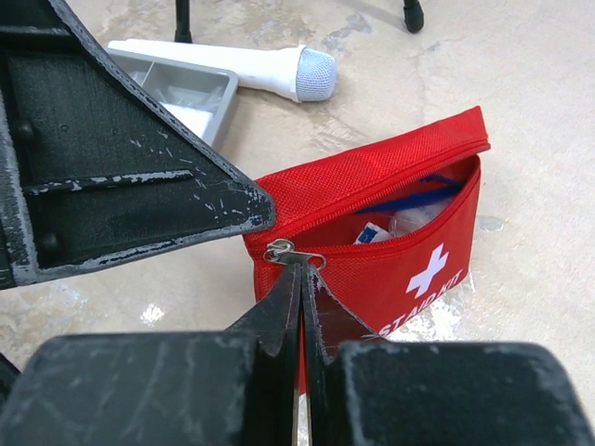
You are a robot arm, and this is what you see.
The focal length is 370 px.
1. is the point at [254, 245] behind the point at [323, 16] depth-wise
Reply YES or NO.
NO.
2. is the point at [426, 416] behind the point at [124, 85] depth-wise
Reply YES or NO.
NO.
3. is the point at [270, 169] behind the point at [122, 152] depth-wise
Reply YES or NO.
YES.
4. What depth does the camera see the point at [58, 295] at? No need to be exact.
The camera sees the point at [58, 295] at a depth of 32 cm.
